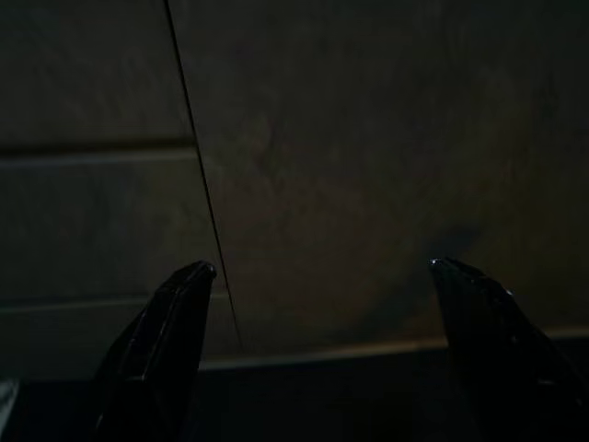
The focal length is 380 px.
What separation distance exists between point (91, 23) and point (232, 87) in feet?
0.35

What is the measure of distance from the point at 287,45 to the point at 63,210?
299 mm

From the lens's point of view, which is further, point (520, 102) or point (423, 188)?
point (423, 188)

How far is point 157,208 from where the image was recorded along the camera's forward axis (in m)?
0.41

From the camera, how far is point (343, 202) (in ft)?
1.42

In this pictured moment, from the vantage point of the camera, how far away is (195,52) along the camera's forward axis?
0.28m

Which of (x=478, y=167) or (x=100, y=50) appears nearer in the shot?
(x=100, y=50)

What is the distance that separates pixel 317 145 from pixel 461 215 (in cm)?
22.4

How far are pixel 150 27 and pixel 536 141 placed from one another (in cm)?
37.6

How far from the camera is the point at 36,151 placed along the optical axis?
341 millimetres

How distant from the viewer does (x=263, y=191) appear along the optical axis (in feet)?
1.34

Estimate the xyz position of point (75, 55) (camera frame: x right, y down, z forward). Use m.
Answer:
(-0.167, -0.123, 0.279)

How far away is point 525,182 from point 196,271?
44.9 cm

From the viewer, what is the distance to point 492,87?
332 mm

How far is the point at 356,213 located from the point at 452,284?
353 millimetres

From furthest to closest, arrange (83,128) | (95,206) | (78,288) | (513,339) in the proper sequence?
(78,288), (95,206), (83,128), (513,339)

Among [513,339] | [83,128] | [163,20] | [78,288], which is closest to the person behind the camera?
[513,339]

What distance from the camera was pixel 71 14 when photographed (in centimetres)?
25.7

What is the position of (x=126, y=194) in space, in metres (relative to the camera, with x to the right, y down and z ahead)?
(-0.180, -0.027, 0.395)

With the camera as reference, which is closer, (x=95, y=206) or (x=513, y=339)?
(x=513, y=339)

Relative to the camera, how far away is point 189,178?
0.39 m

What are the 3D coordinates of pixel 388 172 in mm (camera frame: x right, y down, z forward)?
(99, -51, 402)

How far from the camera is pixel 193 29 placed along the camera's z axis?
273 millimetres
